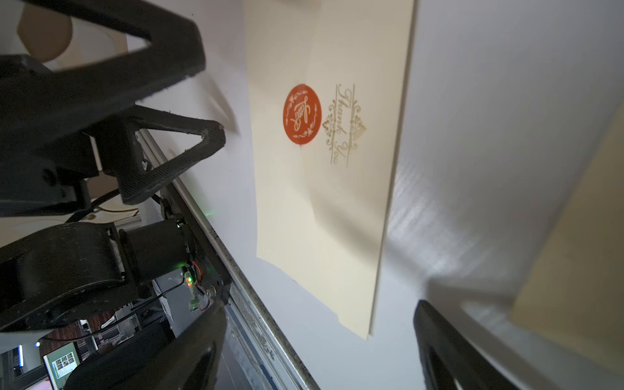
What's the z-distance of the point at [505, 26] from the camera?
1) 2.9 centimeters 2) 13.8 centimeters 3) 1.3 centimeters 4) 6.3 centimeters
4
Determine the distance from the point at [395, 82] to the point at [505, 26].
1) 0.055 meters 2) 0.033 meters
2
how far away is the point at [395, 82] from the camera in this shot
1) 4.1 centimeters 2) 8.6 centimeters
2
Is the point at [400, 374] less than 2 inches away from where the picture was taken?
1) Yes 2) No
2
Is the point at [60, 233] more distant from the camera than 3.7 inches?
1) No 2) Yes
2
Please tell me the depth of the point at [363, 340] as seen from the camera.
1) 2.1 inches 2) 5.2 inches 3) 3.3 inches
2
